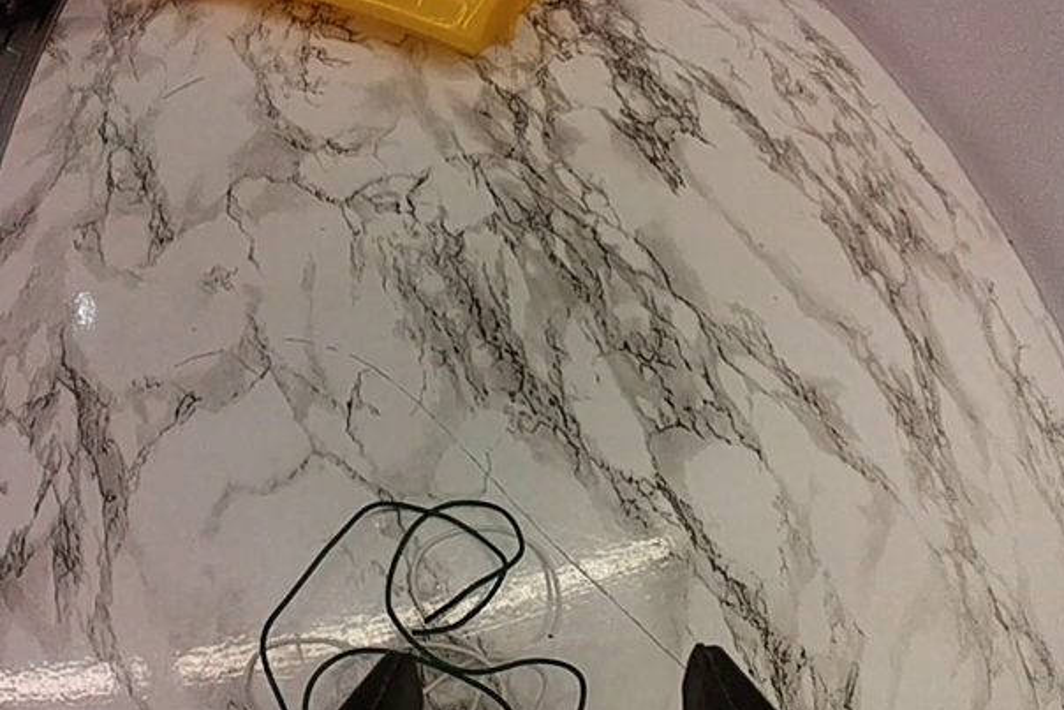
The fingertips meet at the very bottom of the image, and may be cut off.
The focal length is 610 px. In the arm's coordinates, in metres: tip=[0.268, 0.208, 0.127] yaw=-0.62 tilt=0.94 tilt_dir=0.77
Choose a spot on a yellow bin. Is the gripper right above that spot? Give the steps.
Yellow bin: at (464, 0)
Where the gripper would land: (476, 668)
Offset right in the image ≈ -0.028 m
Offset up in the image ≈ 0.324 m
Image right, in the arm's axes = (cos(yaw), sin(yaw)) = (cos(-0.62), sin(-0.62)) = (0.814, -0.581)
Image up, in the arm's axes = (-sin(yaw), cos(yaw)) = (0.581, 0.814)
Move = offset right × image right + offset up × image up = -0.028 × (0.814, -0.581) + 0.324 × (0.581, 0.814) = (0.165, 0.280) m
Target = tip + move = (0.268, 0.208) + (0.165, 0.280) = (0.433, 0.488) m
Distance to move = √(0.165² + 0.280²) = 0.325 m
Lined up (within 0.02 m)? 0.325 ≥ 0.02, so no
